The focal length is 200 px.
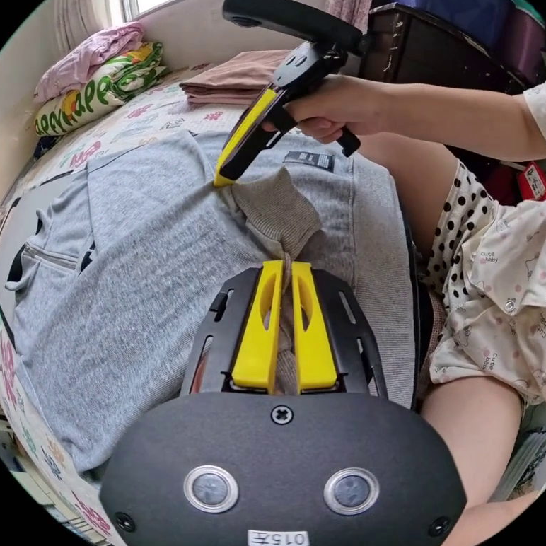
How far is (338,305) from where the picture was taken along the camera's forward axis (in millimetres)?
89

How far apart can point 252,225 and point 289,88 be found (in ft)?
0.447

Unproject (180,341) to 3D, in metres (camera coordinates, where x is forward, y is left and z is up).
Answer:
(0.162, 0.082, -0.061)

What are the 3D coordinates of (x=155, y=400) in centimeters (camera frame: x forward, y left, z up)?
(14.7, 11.1, -12.0)

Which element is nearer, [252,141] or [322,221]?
[252,141]

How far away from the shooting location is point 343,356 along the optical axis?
6.8cm

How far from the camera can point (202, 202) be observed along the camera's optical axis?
0.740 feet

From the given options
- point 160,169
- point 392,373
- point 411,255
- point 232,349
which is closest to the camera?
point 232,349

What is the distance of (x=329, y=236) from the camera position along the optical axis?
7.91 inches

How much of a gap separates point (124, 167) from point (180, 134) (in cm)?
12.4

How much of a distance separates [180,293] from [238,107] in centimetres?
45.9

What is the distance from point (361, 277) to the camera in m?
0.183

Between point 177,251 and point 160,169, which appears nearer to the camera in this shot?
point 177,251

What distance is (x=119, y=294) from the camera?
0.603 feet

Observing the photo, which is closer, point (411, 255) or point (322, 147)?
point (411, 255)

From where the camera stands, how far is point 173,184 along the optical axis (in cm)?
24.5

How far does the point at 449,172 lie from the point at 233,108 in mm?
485

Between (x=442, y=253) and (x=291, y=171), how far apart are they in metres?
0.300

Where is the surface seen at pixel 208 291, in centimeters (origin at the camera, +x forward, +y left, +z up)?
(18.4, 6.1, -1.8)

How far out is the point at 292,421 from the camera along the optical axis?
0.151 ft

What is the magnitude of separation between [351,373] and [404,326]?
0.148 m

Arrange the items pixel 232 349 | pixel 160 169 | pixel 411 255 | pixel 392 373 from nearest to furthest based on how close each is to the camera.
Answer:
pixel 232 349 < pixel 392 373 < pixel 411 255 < pixel 160 169

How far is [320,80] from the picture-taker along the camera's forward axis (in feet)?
0.403
